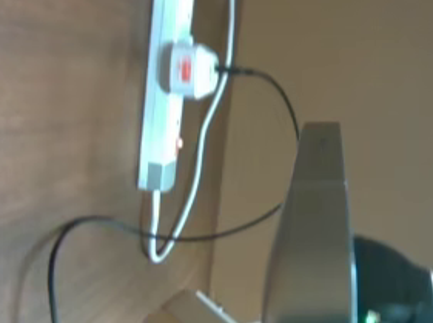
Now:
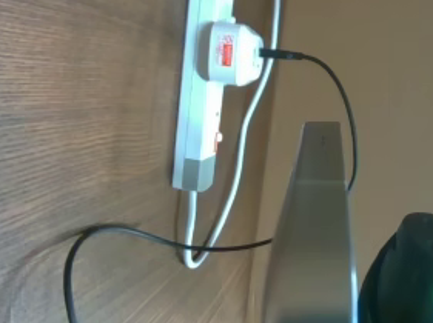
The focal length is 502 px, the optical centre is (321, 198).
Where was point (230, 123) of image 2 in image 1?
[189, 131]
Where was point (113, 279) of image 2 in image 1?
[86, 269]
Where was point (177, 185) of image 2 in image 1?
[143, 186]
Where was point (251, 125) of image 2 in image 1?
[208, 134]
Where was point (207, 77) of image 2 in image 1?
[168, 90]
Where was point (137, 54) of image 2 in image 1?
[107, 73]
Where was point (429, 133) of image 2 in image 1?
[374, 137]
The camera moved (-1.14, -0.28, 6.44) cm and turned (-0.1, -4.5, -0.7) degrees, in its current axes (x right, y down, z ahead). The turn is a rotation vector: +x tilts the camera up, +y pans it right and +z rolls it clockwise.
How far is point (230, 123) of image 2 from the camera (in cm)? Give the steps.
In image 1: (189, 131)
Lens distortion: small
Without the rotation = (189, 131) rotated by (0.1, 4.5, 0.7) degrees = (231, 130)
Shift in y = 130 - 123 = 7 px, too small to triangulate
Depth ≈ 59.0 cm
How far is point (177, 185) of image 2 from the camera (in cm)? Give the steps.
In image 1: (143, 186)
Lens distortion: small
Without the rotation = (143, 186) rotated by (0.1, 4.5, 0.7) degrees = (186, 184)
Shift in x = 186 - 177 = 9 px, too small to triangulate
Depth ≈ 44.1 cm
